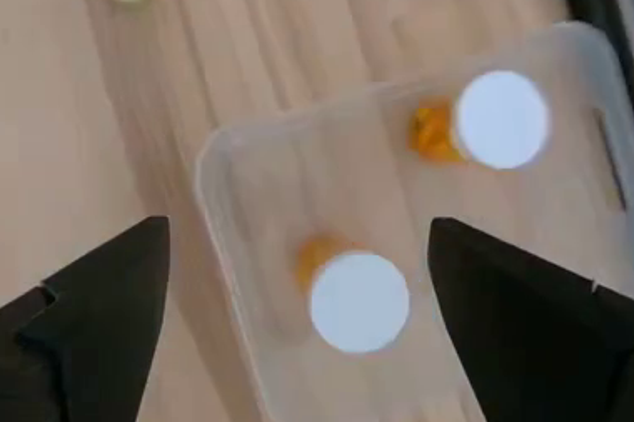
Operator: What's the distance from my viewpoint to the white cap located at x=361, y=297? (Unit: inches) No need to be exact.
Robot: 9
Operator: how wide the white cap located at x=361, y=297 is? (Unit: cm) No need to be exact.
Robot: 5
